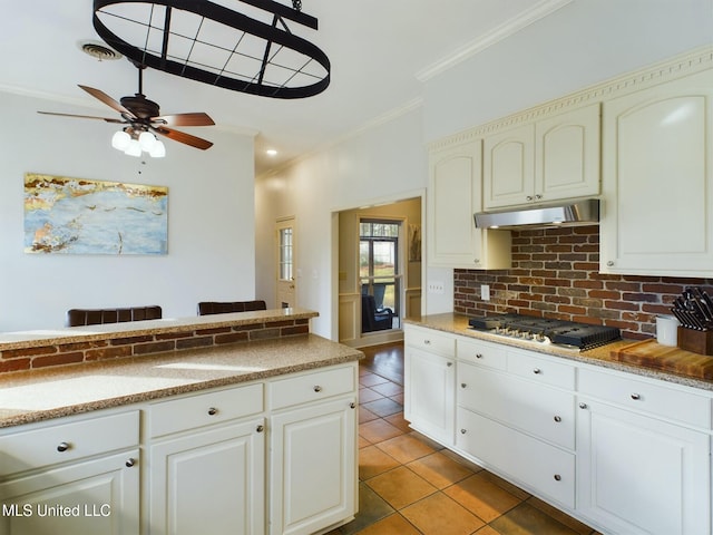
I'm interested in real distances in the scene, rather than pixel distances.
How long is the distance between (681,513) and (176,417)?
6.91 feet

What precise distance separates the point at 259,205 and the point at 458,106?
5134mm

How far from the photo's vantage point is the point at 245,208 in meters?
4.57

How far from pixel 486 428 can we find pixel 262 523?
144cm

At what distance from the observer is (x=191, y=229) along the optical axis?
4203 millimetres

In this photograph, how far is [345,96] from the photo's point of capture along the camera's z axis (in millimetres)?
3506

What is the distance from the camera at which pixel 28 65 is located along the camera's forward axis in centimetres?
295

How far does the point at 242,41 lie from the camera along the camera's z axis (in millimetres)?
2637

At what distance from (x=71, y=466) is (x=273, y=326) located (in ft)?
3.70

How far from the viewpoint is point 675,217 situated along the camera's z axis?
171 cm

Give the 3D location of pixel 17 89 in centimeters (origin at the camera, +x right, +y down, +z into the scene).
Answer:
(-306, -161, 331)

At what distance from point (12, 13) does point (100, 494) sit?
2913mm

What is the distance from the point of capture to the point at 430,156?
3020mm

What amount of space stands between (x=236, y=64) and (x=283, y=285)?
4.00 metres

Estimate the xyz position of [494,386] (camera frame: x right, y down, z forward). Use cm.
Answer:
(85, 73, 226)

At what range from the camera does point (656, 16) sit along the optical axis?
5.94 ft

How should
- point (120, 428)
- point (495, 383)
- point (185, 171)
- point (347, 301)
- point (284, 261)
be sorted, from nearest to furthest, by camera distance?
point (120, 428)
point (495, 383)
point (185, 171)
point (347, 301)
point (284, 261)

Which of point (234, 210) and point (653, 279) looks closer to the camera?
point (653, 279)

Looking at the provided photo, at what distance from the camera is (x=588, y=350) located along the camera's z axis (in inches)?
75.8

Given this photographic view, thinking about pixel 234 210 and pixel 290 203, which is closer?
pixel 234 210

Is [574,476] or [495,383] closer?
[574,476]

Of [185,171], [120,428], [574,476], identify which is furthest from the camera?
[185,171]

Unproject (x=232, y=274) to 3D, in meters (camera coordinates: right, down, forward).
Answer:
(-1.52, 0.09, 4.48)
